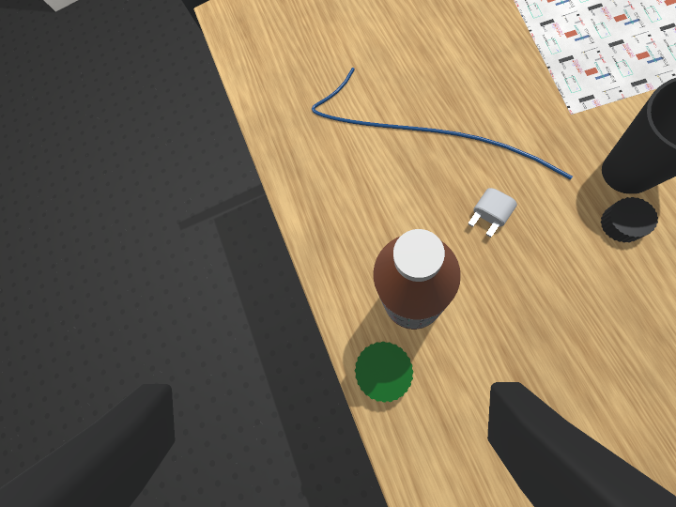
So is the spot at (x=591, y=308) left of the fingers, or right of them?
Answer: right
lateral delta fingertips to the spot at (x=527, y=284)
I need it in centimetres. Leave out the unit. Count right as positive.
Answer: 20.9
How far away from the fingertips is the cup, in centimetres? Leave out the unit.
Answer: 38.2
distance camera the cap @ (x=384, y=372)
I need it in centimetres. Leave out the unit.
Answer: 38.2
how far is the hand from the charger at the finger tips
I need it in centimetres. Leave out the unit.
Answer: 35.4
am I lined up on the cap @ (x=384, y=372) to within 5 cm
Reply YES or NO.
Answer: NO.
